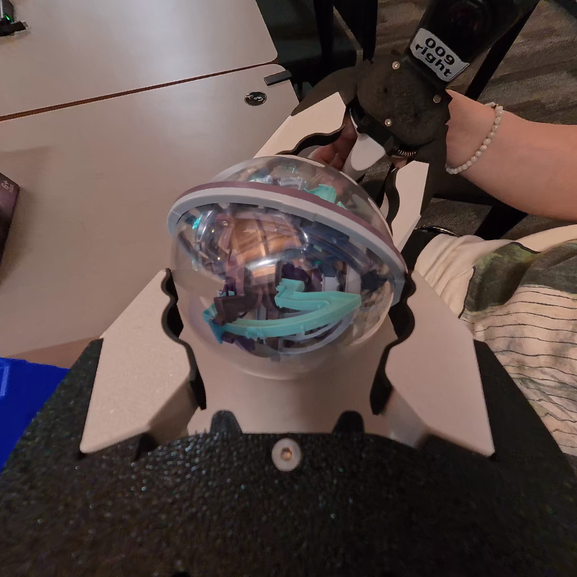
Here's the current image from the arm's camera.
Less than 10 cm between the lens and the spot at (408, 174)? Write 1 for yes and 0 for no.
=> 0
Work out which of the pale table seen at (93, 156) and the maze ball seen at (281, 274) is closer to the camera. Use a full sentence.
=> Looking at the pale table seen at (93, 156) and the maze ball seen at (281, 274), the camera sits closer to the maze ball.
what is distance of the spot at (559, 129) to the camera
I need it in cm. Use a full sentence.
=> The spot at (559, 129) appears at a camera distance of 25.3 cm.
